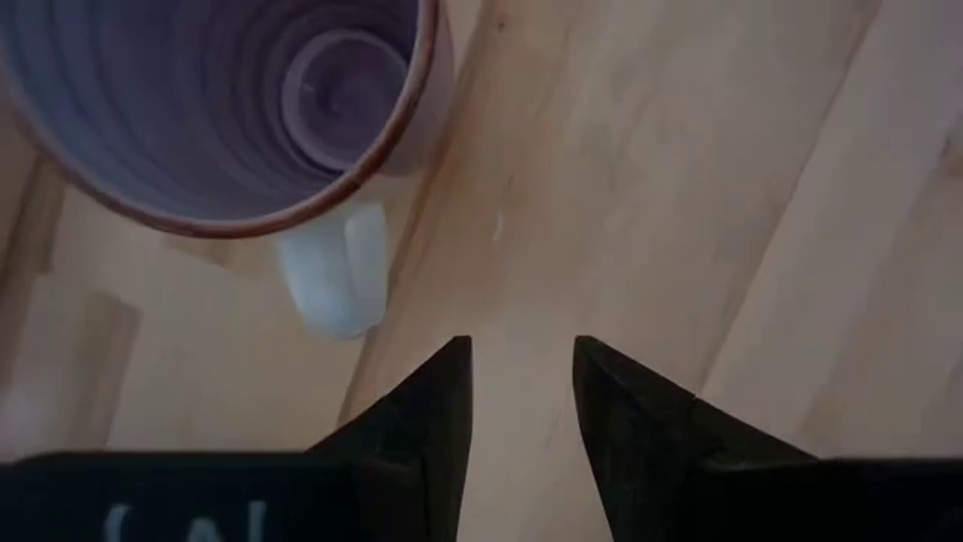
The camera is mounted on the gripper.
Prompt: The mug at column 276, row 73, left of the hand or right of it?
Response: left

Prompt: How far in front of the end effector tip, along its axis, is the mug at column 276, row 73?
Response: about 3.9 inches

